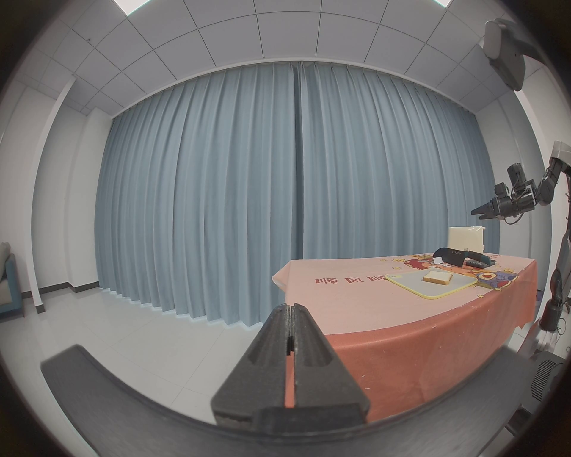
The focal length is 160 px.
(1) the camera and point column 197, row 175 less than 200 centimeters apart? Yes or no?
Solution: Yes.
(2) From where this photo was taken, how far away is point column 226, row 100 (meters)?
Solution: 1.298 meters.
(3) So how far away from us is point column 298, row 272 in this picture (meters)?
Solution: 0.540 meters.
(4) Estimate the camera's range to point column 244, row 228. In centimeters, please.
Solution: 125.1 centimeters.
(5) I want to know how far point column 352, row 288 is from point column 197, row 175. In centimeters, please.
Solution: 149.4 centimeters.
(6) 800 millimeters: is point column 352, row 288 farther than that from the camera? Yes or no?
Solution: No.
